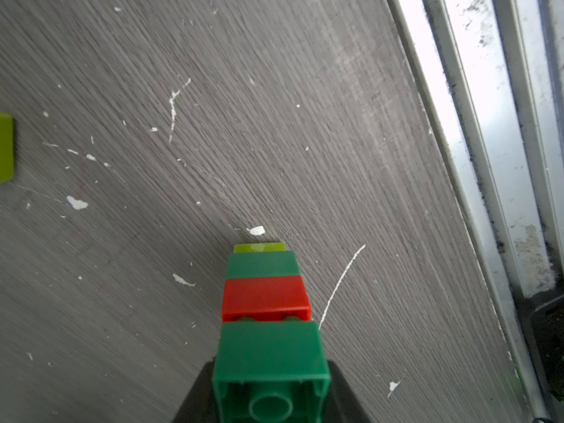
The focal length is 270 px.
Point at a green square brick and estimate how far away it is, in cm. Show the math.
Location: (270, 369)
Edge pixels: (216, 397), (325, 397)
Span in the image = 325 - 216 = 109 px
Physical span ≈ 2.9 cm
Distance = focal length * physical span / span in the image = 270 * 2.9 / 109 = 7.2 cm
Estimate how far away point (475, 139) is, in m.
0.156
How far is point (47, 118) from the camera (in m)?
0.138
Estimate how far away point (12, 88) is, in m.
0.132
